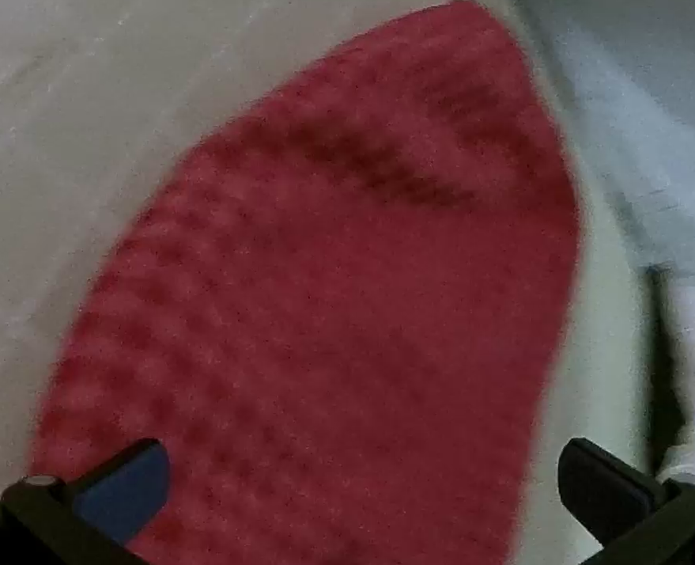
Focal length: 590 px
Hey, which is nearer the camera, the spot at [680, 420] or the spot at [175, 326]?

the spot at [175, 326]

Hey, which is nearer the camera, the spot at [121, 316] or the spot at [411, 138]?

the spot at [121, 316]

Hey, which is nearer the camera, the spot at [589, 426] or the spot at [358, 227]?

the spot at [358, 227]

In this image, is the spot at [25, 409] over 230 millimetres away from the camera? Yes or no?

no

